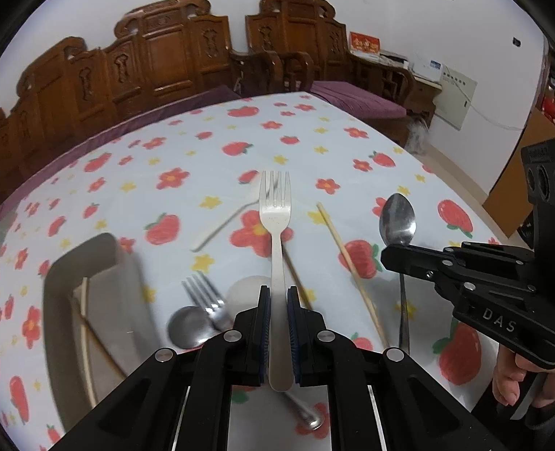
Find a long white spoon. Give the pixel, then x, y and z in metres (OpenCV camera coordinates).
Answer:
(218, 225), at (-0.069, 0.000, 0.258)

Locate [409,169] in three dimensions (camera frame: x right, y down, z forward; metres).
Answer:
(0.250, -0.111, 0.362)

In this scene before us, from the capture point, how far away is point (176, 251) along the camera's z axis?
235 millimetres

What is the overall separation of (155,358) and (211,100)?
107.3 centimetres

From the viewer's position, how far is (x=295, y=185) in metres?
0.31

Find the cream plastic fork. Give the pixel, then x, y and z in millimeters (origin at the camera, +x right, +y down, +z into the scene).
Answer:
(275, 223), at (-2, -2, 179)

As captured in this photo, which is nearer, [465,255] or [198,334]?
[465,255]

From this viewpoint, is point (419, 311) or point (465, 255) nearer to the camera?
point (465, 255)

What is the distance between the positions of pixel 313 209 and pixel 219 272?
5.53 inches

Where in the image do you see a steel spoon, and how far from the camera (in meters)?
(397, 223), 0.144 meters

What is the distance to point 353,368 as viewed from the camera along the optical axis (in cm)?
5.8

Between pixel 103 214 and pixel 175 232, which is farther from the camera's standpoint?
pixel 103 214

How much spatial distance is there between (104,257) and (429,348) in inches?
14.40

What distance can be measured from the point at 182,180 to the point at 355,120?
431 millimetres

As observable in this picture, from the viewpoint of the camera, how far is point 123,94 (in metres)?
0.79

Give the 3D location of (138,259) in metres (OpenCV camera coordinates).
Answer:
(-0.166, 0.038, 0.226)

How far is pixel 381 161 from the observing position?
0.37m

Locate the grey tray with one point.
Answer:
(58, 281)

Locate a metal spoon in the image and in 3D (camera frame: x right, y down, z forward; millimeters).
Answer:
(187, 326), at (-83, 92, 178)

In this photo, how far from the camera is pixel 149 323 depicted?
0.17 meters

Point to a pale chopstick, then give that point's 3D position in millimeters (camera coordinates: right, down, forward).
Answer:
[352, 270], at (79, 47, 223)

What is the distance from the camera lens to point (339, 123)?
1.545 ft

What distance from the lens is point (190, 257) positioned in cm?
23.1
